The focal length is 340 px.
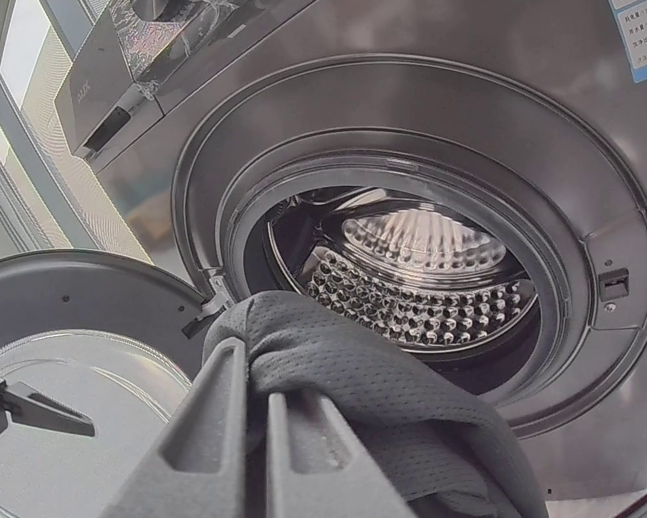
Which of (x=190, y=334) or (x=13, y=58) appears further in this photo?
(x=13, y=58)

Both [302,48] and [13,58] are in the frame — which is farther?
[13,58]

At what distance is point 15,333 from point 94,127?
0.800 ft

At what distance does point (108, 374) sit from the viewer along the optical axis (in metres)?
0.316

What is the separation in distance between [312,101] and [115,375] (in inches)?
13.00

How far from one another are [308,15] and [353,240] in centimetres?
53.4

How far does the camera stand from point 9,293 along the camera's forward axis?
0.863ft

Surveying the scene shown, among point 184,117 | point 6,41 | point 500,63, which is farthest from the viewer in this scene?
point 6,41

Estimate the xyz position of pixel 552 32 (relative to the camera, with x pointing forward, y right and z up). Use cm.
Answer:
(13.2, 12.0, 10.0)

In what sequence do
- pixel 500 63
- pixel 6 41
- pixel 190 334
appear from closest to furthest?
pixel 500 63 → pixel 190 334 → pixel 6 41

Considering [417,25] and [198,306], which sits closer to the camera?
[417,25]

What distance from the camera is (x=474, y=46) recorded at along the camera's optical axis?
15.1cm

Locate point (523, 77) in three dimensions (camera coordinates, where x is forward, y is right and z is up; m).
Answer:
(0.153, 0.110, 0.086)

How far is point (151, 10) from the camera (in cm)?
17.3

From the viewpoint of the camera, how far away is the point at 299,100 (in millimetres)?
211

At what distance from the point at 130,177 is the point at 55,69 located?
1.693m

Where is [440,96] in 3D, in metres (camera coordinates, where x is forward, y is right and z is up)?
(0.180, 0.071, 0.088)

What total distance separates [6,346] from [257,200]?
30.9 cm

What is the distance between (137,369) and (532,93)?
0.416 meters

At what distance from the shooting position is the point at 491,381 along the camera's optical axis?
0.353m

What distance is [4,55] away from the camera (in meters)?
1.369

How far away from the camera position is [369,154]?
0.225 metres

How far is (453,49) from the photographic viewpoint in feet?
0.511
